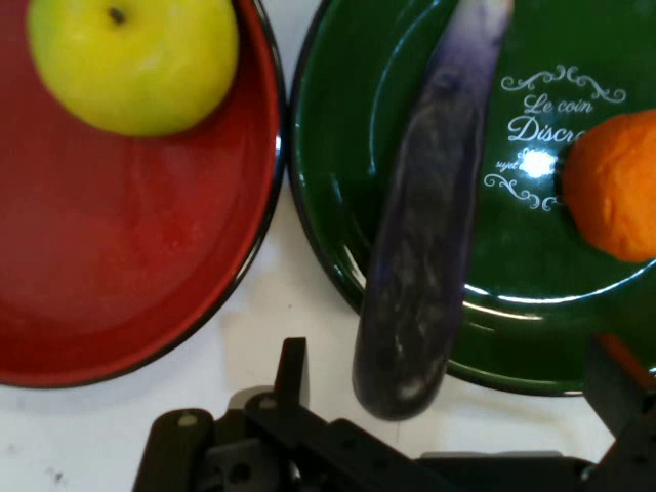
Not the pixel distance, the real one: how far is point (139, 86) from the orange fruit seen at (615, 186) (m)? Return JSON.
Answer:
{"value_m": 0.190}
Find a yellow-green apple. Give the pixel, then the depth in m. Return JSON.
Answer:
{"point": [132, 63], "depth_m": 0.245}
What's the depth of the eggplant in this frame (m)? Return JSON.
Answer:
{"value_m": 0.243}
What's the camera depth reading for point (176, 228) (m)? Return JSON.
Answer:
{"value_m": 0.318}
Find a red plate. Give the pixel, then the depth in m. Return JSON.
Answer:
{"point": [123, 267], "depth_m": 0.323}
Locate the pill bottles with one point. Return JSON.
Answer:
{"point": null}
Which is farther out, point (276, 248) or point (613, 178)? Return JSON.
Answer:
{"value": "point (276, 248)"}
